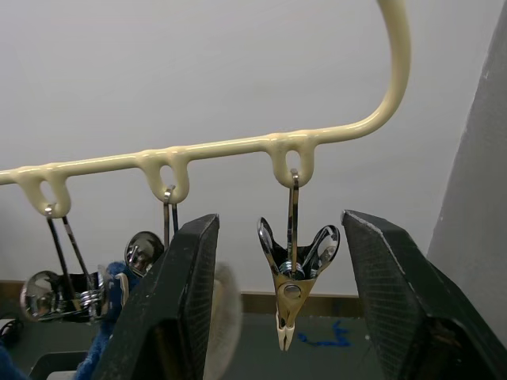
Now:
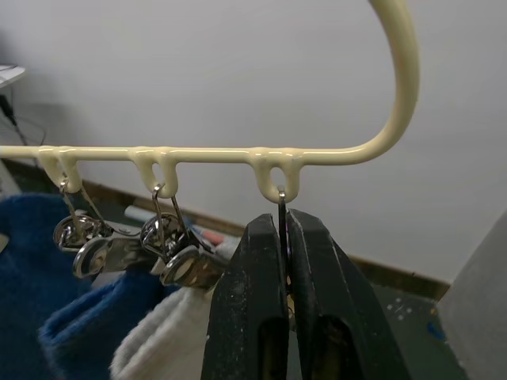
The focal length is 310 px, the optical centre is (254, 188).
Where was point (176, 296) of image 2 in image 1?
moved
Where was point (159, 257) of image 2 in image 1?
on the gripper
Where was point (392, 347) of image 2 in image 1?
on the gripper
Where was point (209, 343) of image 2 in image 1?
on the gripper
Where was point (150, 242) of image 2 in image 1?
on the gripper
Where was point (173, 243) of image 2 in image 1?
on the gripper
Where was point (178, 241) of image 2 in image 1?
on the gripper
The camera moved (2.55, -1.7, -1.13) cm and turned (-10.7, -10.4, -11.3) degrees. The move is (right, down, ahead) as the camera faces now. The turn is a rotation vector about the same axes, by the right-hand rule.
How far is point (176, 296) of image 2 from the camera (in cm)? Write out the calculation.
In image 1: it moved, so can't triangulate
Estimated depth ~ 11.5 cm
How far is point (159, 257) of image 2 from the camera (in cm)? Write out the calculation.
In image 1: it moves with the camera, so can't triangulate
Estimated depth ~ 11.2 cm
